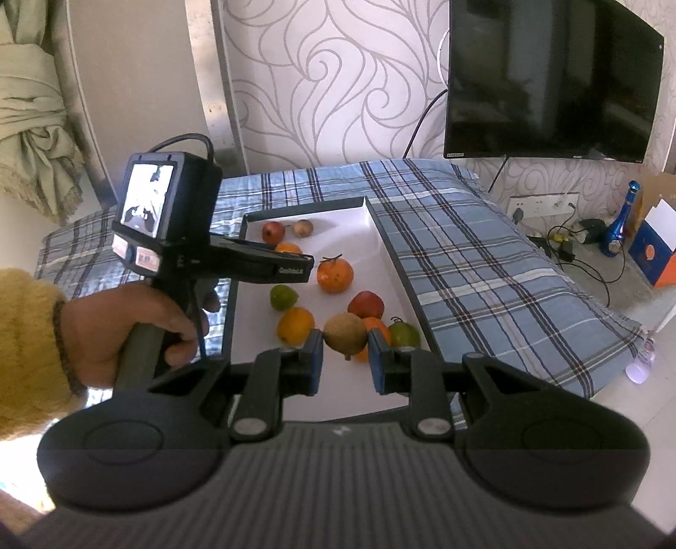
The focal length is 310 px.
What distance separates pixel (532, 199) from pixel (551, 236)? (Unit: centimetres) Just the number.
20.9
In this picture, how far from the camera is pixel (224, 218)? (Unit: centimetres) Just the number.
49.4
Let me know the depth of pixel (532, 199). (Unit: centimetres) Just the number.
87.8
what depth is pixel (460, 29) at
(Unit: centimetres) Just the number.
47.2
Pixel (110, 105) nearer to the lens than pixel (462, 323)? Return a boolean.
false
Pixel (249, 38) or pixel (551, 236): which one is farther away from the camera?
pixel (551, 236)
